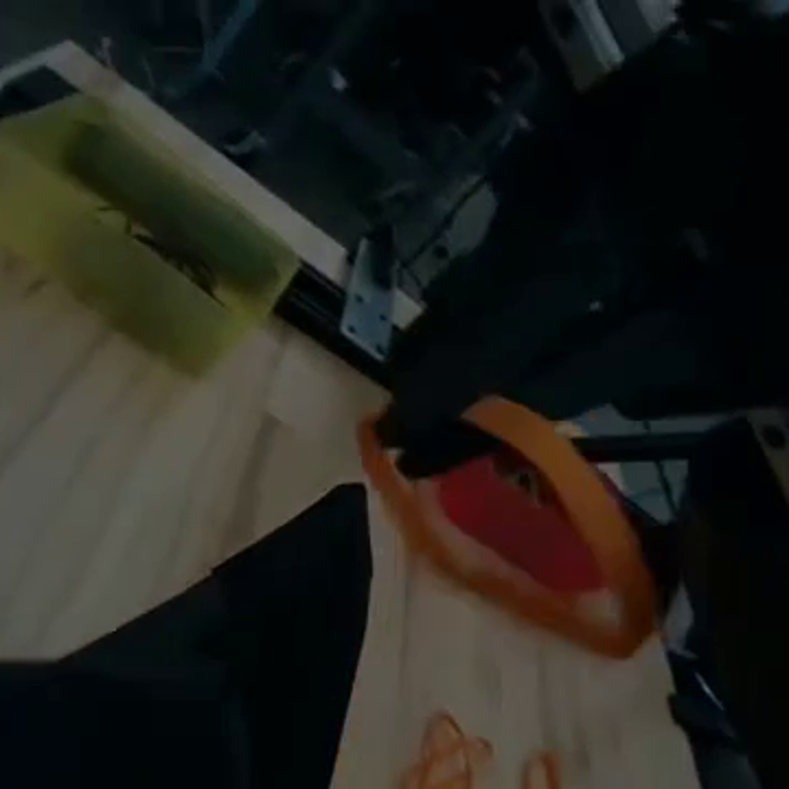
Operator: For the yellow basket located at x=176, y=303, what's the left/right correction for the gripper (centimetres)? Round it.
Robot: Left: 20 centimetres.
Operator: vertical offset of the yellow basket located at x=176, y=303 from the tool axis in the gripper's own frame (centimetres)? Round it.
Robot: Down: 4 centimetres.
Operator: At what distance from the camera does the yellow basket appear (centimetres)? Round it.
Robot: ~45 centimetres.
